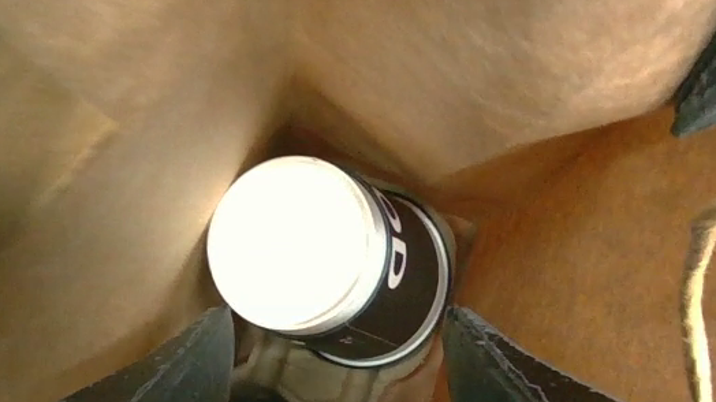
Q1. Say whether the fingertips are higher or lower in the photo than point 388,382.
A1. higher

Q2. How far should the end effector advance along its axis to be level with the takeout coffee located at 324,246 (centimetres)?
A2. around 4.0 centimetres

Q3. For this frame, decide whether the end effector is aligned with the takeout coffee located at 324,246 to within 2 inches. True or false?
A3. true

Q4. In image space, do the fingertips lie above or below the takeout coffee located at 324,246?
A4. below

